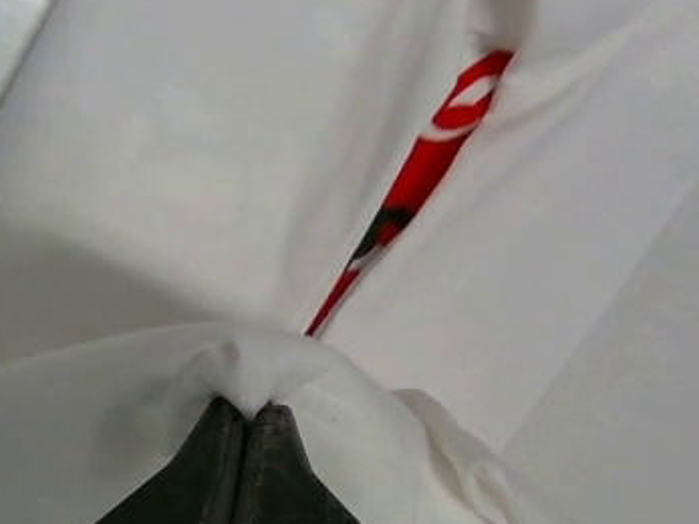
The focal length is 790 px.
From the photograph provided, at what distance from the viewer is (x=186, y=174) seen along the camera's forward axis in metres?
0.245

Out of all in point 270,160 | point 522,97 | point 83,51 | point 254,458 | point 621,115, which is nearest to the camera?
point 254,458

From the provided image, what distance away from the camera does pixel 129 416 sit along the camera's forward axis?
0.253 metres

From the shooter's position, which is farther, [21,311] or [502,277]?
[502,277]

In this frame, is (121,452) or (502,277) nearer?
(121,452)

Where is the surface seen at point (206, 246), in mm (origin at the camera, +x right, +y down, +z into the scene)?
(-47, -5, 255)

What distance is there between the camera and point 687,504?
45.0 cm

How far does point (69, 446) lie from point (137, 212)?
8.2 centimetres

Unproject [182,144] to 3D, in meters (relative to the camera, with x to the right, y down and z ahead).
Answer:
(-0.051, -0.036, 0.242)

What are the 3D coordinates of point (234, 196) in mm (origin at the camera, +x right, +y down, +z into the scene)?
(-37, -21, 255)

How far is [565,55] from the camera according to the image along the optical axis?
30.3 centimetres

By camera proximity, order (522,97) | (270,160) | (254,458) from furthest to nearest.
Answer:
(522,97), (270,160), (254,458)

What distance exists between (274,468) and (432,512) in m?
0.131

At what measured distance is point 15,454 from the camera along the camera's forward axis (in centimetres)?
24.5

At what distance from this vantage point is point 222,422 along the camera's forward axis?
0.126 m

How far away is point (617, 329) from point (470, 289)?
0.302 feet

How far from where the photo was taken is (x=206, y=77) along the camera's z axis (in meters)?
0.239

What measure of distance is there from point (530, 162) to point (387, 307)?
0.078 meters

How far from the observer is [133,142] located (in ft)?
0.769

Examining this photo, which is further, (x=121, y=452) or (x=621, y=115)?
(x=621, y=115)

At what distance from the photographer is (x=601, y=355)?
0.369m

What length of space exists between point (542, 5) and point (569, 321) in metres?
0.133

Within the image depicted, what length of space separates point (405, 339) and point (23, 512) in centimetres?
15.3
